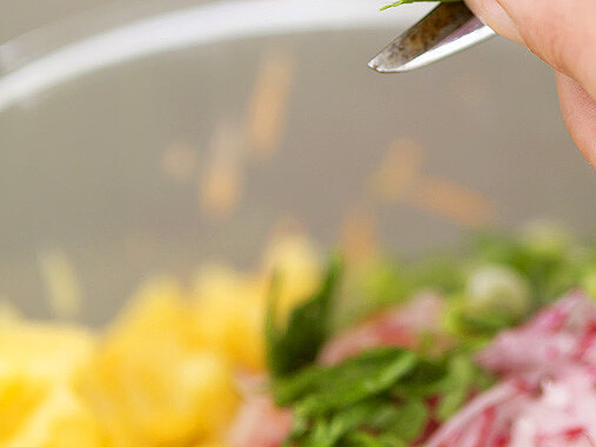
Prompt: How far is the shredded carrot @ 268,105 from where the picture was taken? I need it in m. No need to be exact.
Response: 0.39

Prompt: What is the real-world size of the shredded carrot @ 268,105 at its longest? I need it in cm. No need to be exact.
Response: 2

